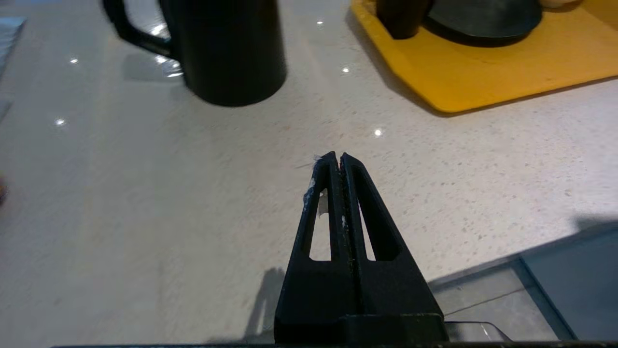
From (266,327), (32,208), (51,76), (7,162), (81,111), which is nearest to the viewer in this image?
(266,327)

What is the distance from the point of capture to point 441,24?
466 millimetres

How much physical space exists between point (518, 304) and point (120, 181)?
4.111 ft

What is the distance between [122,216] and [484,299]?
1.17 metres

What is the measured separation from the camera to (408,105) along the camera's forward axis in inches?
15.71

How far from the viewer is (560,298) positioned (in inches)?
38.77

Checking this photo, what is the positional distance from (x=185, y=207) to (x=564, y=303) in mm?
1188

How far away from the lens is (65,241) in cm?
29.5

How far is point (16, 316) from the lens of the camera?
0.26m

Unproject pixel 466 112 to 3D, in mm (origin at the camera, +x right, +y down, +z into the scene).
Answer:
(197, -82, 393)

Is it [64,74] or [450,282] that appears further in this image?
[64,74]

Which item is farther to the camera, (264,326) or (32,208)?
(32,208)

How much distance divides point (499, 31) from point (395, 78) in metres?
0.19

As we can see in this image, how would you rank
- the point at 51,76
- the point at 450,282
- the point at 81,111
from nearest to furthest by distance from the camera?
the point at 450,282 → the point at 81,111 → the point at 51,76

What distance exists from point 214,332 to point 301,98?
0.28 meters

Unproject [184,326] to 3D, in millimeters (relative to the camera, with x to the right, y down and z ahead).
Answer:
(-103, 122, 256)

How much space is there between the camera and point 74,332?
25.2 cm

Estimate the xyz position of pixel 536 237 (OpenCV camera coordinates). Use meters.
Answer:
(0.220, 0.057, 0.302)

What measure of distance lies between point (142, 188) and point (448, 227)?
1.034 feet

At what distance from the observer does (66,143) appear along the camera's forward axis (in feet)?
1.18

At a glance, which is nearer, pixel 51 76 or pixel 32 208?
pixel 32 208

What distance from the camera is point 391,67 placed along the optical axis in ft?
1.31

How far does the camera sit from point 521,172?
1.128ft
